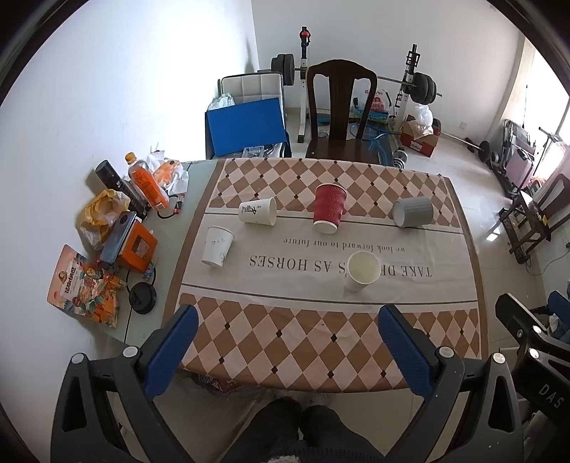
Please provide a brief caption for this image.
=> Robot gripper above a cluttered room's table
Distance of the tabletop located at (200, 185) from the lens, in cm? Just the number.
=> 69.6
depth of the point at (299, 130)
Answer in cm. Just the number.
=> 204.6
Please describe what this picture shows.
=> The picture shows an overhead view of a table with a diamond-patterned covering on which several cups and cans rest, with assorted items along its left side, a wooden chair and a barbell behind it, and black gripper parts in the foreground.
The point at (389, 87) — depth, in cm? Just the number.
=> 168.6
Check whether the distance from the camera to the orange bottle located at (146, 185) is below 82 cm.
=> Yes
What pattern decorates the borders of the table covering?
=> The borders bear a pattern of brown and pale diamonds.
